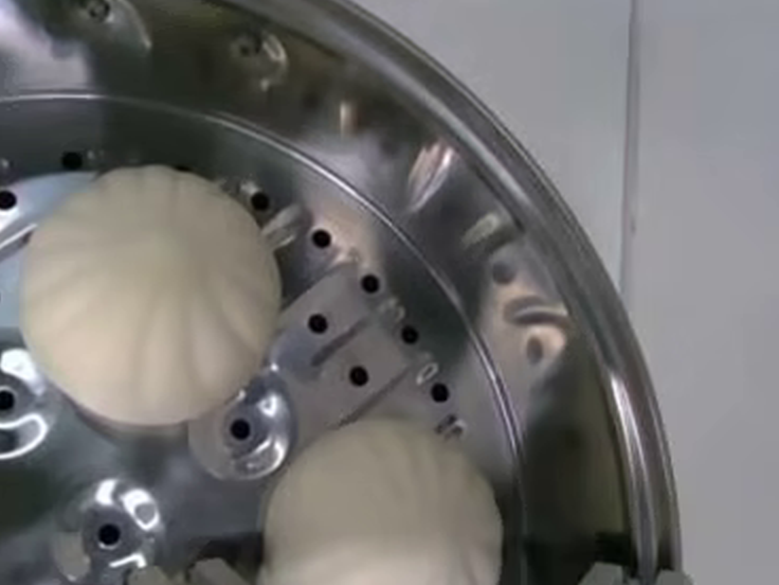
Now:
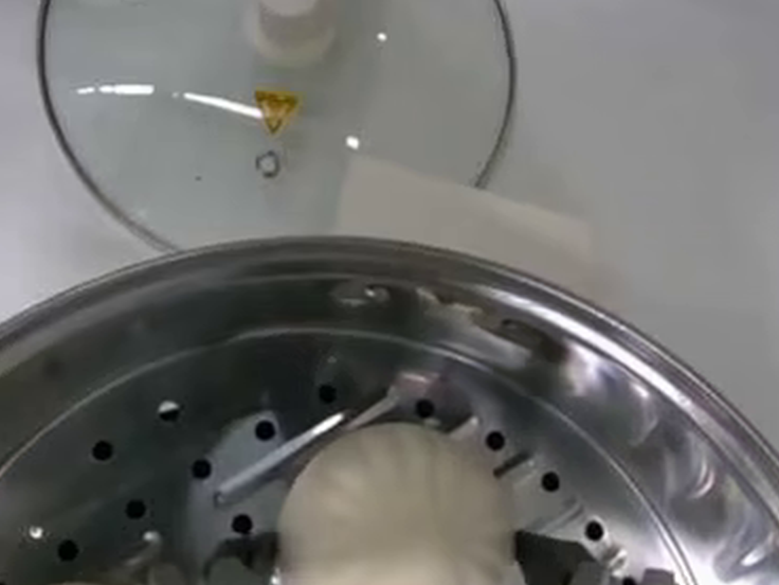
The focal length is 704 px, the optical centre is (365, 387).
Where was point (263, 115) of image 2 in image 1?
out of view
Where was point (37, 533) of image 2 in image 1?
out of view
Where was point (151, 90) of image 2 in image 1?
out of view
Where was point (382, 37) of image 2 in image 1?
out of view
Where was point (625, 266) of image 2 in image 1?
hidden
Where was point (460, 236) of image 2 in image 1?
out of view
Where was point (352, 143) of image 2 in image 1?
out of view
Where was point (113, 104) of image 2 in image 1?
out of view
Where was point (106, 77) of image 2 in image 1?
out of view
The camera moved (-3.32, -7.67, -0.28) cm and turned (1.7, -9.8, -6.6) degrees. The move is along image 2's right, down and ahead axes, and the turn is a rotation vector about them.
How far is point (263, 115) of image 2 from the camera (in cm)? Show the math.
Match in image 1: out of view, so can't triangulate
Depth by eye ≈ 41.2 cm
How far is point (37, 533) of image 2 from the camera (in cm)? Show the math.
Match in image 1: out of view, so can't triangulate
Depth by eye ≈ 22.6 cm
